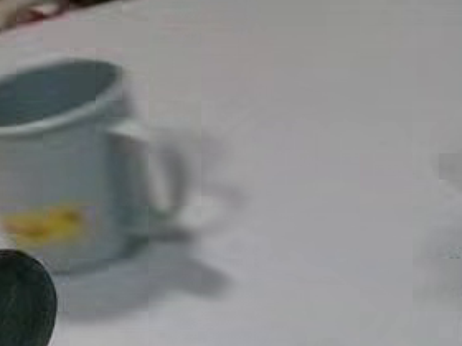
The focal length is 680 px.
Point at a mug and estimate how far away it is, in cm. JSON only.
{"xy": [63, 154], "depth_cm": 28.9}
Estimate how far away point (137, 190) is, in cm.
31.4
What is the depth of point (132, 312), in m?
0.30
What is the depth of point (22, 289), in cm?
8.5
